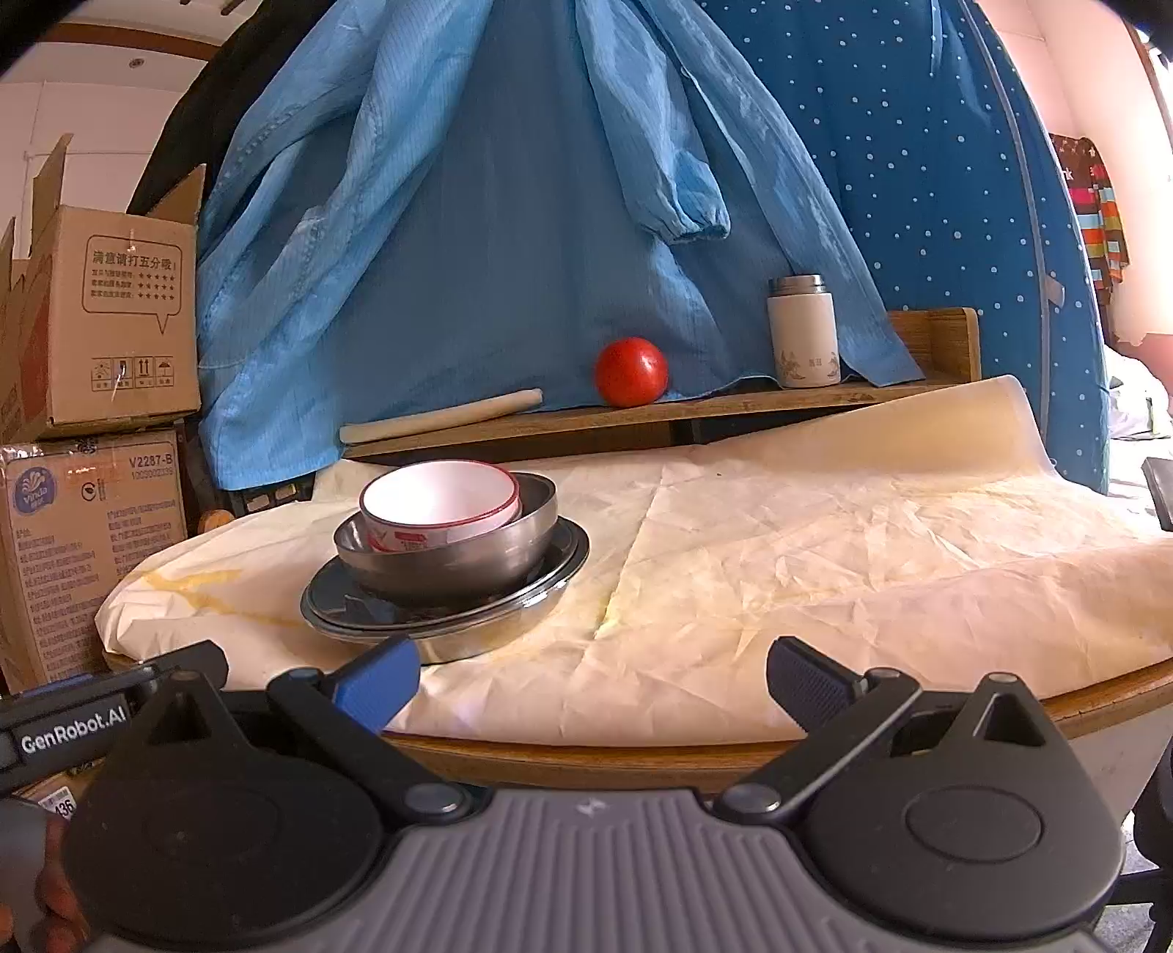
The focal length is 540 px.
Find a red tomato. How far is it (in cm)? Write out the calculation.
Location: (631, 372)
Opposite edges: (594, 379), (668, 365)
Apparent size = sqrt((668 - 594)**2 + (379 - 365)**2) = 75 px
Real size ~ 7.3 cm
Depth = focal length * real size / apparent size = 540 * 7.3 / 75 = 52.6 cm
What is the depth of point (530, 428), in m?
0.53
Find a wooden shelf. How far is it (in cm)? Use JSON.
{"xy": [660, 418], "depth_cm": 49.7}
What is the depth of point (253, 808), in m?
0.05
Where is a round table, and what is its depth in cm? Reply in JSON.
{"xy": [734, 748], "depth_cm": 16.7}
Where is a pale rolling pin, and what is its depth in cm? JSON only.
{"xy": [443, 416], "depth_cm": 56.8}
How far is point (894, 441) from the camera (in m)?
0.42
